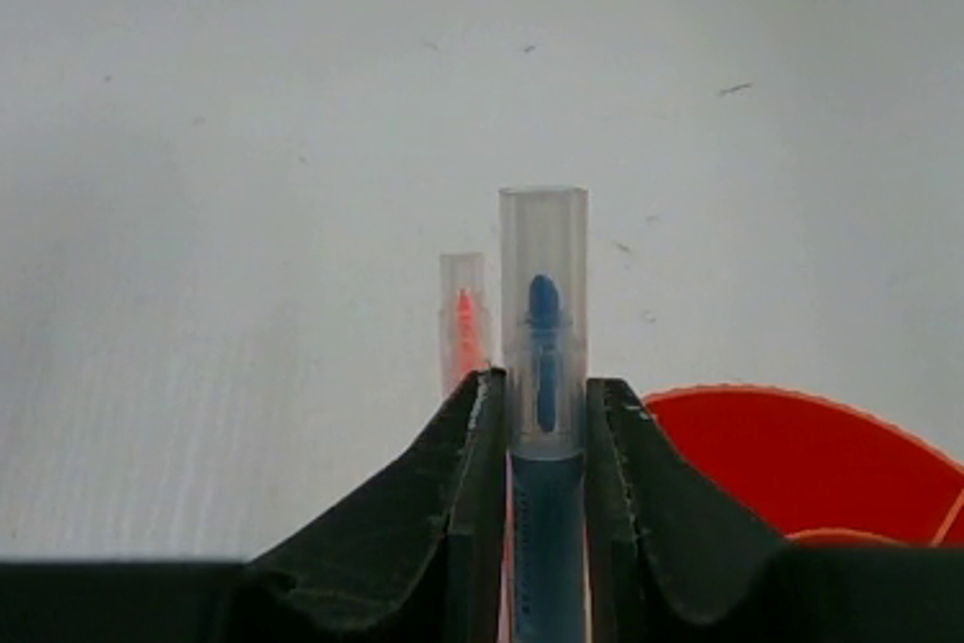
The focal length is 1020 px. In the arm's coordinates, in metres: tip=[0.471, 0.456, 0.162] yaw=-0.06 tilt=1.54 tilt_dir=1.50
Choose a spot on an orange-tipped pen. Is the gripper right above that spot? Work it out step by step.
Orange-tipped pen: at (466, 312)
Going straight down, the gripper lands at: (544, 397)
Gap right in the picture ≈ 0.007 m (measured parallel to the ground, though from here the point appears left of the landing spot)
Gap up in the picture ≈ 0.118 m
Picture right, in the arm's axes = (cos(yaw), sin(yaw)) = (cos(-0.06), sin(-0.06)) = (0.998, -0.060)
Picture up, in the arm's axes = (-sin(yaw), cos(yaw)) = (0.060, 0.998)
Move = gap right * picture right + gap up * picture up = 0.007 * (0.998, -0.060) + 0.118 * (0.060, 0.998) = (0.014, 0.117) m
Goal = tip + move = (0.471, 0.456) + (0.014, 0.117) = (0.485, 0.573) m
Distance to move = sqrt(0.014^2 + 0.117^2) = 0.118 m
Lined up (within 0.02 m)? 0.118 >= 0.02, so no
